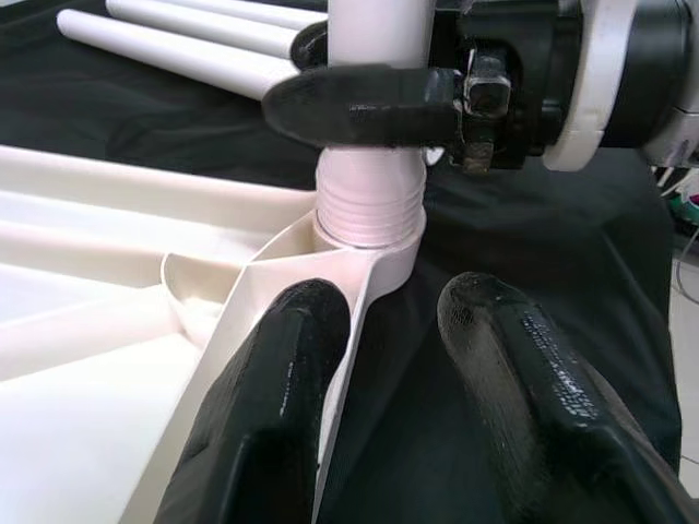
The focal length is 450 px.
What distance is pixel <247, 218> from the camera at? 22 centimeters
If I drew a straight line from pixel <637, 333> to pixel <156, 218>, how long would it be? 23 centimeters
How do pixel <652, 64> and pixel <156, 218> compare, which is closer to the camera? Pixel <652, 64>
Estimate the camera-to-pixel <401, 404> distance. 16 centimeters
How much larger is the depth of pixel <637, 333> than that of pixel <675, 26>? 7 centimeters
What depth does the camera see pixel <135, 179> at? 22 centimeters
